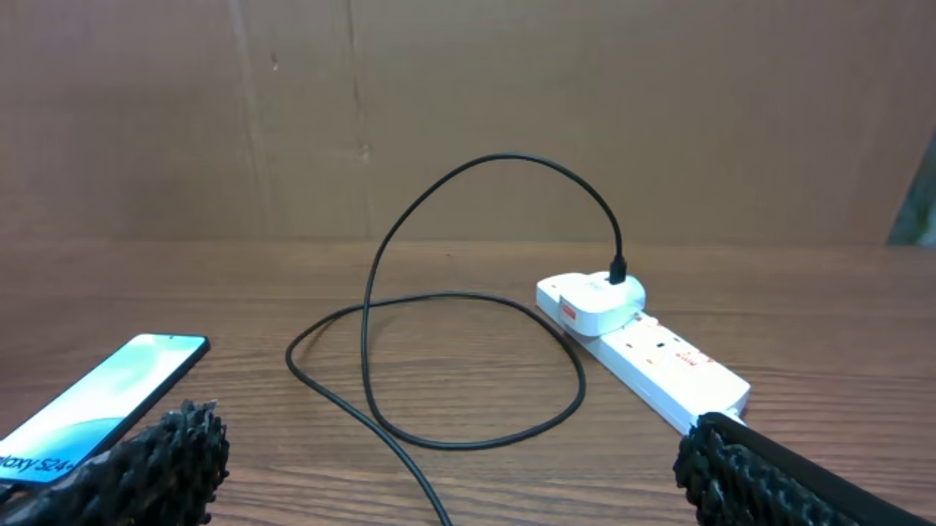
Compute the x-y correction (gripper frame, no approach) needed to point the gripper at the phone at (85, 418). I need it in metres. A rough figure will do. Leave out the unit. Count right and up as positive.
[-0.28, -0.18]
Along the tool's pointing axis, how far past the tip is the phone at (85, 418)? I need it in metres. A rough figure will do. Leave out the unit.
0.19
